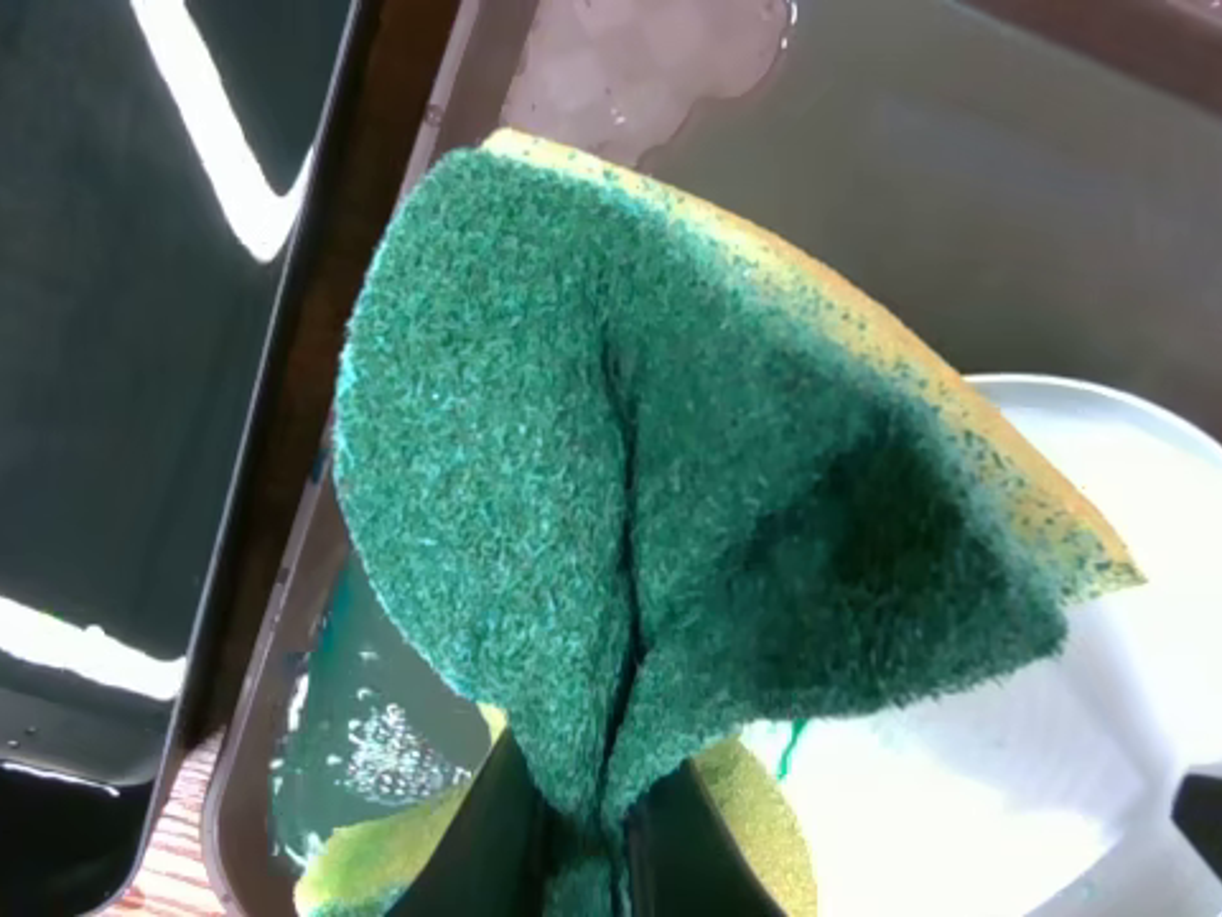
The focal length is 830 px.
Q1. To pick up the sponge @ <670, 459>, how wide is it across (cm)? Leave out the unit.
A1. 6.4

